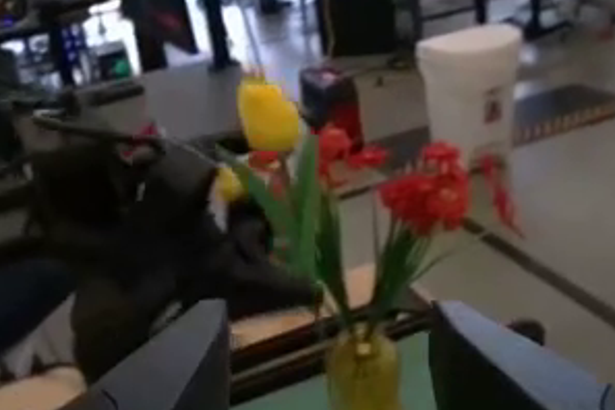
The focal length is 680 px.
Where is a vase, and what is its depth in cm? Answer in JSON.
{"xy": [363, 353], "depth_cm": 68.0}
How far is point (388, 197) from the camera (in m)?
0.618
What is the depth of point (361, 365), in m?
0.681
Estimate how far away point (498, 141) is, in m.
3.216
